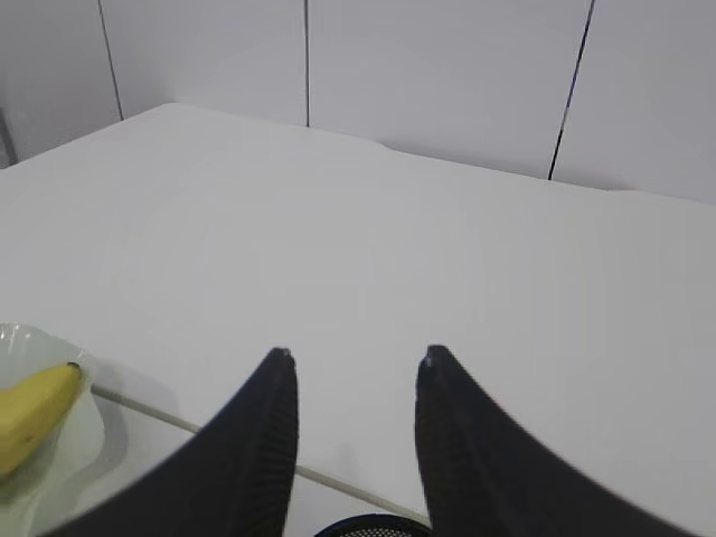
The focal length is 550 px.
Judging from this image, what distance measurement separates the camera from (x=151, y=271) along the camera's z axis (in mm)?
564

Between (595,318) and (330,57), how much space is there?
55.3 centimetres

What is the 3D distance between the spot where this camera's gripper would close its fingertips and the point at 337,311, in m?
0.399

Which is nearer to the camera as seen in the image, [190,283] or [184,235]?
[190,283]

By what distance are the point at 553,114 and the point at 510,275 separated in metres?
0.300

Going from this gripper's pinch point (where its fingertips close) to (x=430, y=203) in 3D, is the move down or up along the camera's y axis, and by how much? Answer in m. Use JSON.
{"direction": "up", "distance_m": 0.082}

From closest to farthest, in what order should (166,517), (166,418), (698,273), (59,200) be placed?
(166,517) → (166,418) → (698,273) → (59,200)

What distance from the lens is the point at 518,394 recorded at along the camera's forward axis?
43.8cm

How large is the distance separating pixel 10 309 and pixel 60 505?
0.234 meters

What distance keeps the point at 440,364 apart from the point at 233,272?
1.585 ft

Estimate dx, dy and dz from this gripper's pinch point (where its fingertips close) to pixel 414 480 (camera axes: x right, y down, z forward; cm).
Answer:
(3.8, 13.2, 25.0)

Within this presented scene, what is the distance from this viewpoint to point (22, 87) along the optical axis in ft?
3.799

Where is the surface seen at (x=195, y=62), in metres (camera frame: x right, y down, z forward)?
(-0.284, -0.318, 0.951)

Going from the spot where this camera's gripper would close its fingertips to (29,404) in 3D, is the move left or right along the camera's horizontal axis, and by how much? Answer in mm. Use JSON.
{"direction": "left", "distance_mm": 207}

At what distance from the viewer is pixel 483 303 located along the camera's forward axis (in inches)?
21.11

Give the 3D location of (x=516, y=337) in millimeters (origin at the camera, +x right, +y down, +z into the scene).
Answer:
(140, 82, 495)

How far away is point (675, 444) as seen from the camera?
1.319 feet

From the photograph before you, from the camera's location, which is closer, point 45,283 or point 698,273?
point 45,283

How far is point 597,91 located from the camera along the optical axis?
0.723m

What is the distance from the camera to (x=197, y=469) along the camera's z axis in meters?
0.074

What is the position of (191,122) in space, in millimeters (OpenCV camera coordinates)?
(-285, -210, 933)

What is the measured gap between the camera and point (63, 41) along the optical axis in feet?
3.426

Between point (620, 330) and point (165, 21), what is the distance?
84.2 cm

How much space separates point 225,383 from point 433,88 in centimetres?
54.6

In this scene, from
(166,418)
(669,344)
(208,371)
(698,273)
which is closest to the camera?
(166,418)

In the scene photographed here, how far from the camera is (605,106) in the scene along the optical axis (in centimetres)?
72.9
